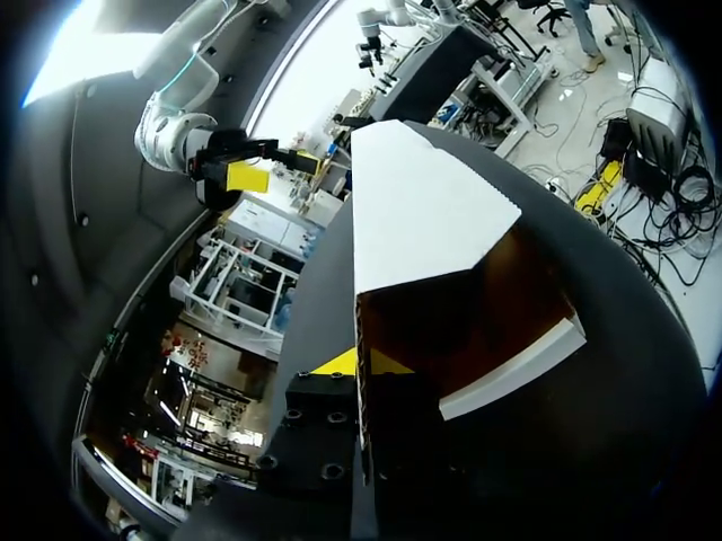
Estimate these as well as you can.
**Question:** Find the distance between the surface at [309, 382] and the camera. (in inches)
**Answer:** Roughly 3.1 inches.

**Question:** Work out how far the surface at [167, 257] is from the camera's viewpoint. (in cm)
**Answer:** It's roughly 296.7 centimeters from the lens.

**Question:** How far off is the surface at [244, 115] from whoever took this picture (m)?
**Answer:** Maybe 3.473 meters.

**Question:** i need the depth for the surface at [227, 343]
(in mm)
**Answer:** I'd say 3014 millimeters.

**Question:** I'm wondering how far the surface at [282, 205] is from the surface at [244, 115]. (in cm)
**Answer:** It's about 209.5 centimeters.

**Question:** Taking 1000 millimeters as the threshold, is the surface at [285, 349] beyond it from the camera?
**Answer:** no

